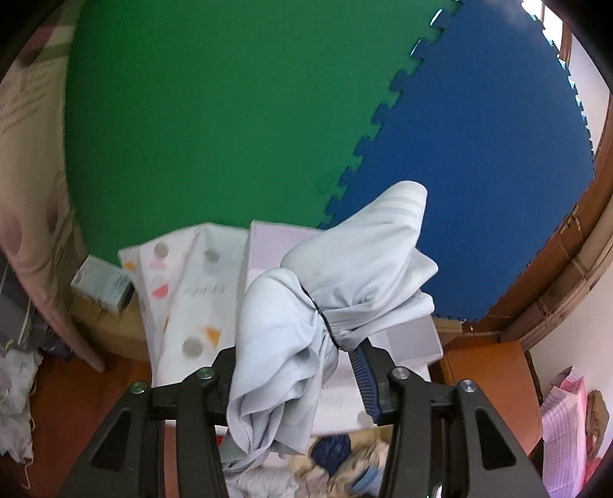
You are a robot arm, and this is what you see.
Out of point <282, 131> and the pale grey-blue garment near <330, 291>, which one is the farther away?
I'd go with point <282, 131>.
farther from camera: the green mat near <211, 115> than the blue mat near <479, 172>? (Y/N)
N
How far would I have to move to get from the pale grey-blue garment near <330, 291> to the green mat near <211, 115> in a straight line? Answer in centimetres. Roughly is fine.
Best guess: 40 centimetres.
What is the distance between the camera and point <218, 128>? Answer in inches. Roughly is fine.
About 14 inches from the camera.
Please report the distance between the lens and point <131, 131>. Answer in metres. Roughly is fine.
Its depth is about 0.32 metres.
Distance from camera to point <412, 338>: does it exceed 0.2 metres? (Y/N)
Y
